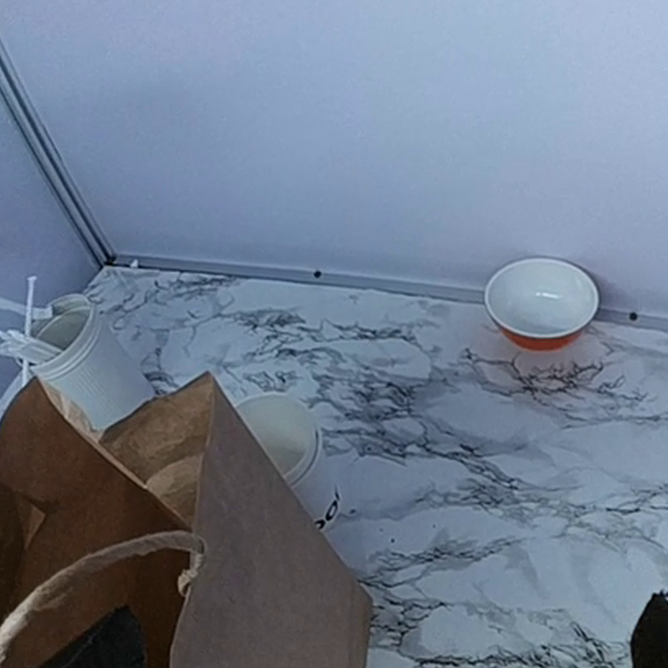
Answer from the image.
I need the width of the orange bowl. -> My estimate is 0.118 m.
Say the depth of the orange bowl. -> I'd say 0.597 m.
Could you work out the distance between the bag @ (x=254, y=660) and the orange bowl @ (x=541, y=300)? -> Roughly 0.492 m in a straight line.
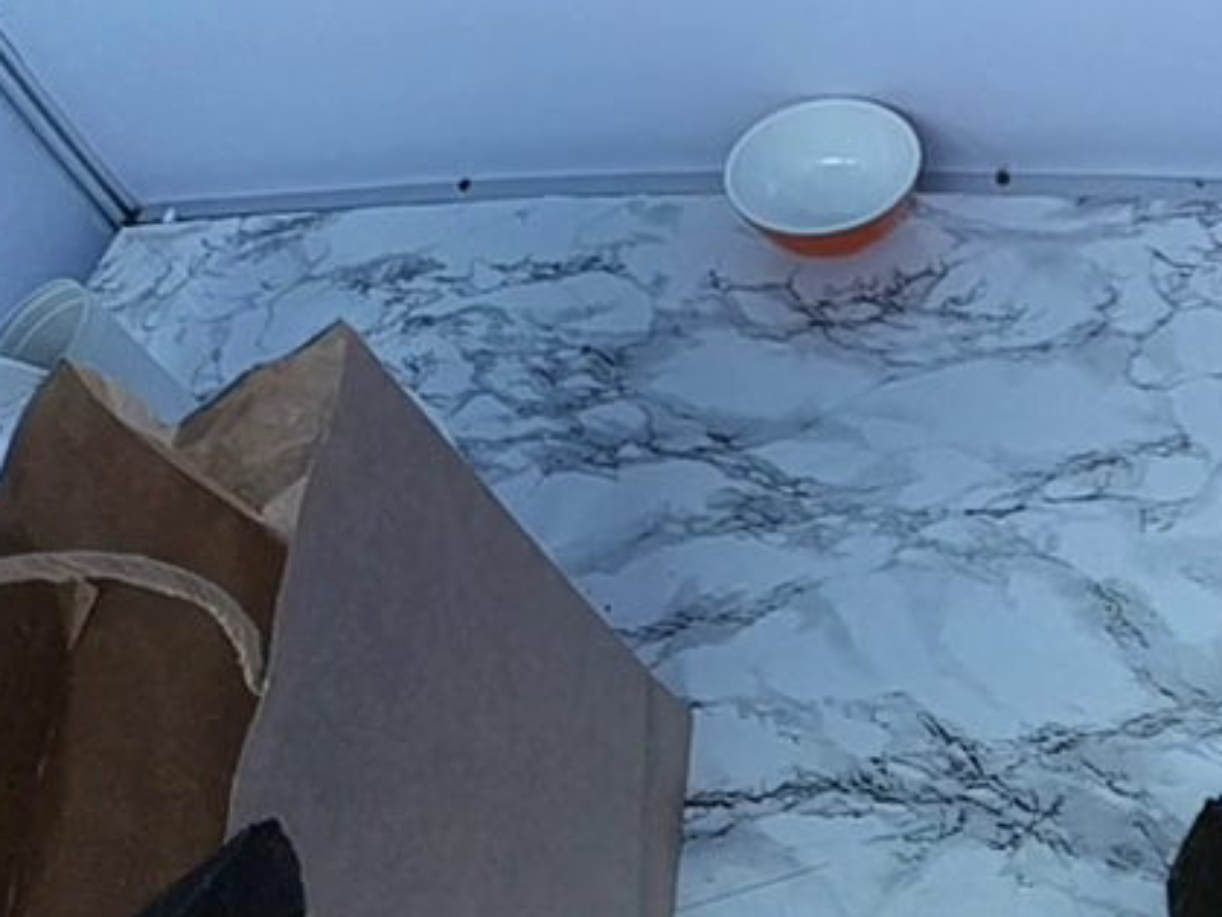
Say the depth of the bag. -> I'd say 0.241 m.
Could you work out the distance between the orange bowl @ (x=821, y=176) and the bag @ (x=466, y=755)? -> Roughly 0.462 m in a straight line.
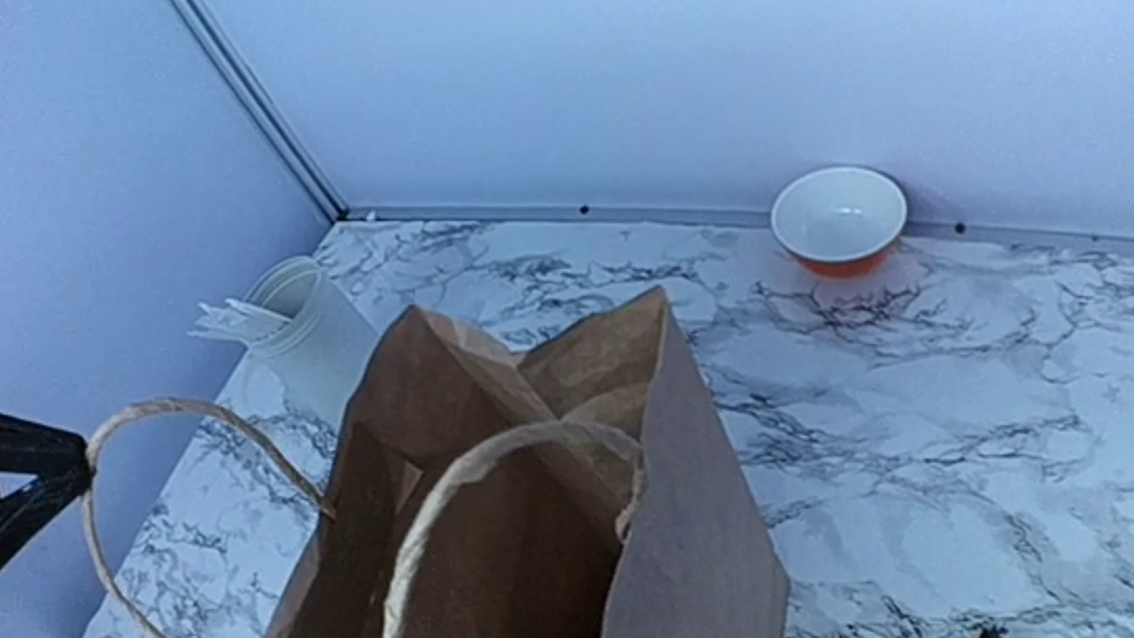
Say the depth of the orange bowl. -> I'd say 0.632 m.
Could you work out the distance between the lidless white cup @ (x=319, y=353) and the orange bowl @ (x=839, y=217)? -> Roughly 0.489 m in a straight line.
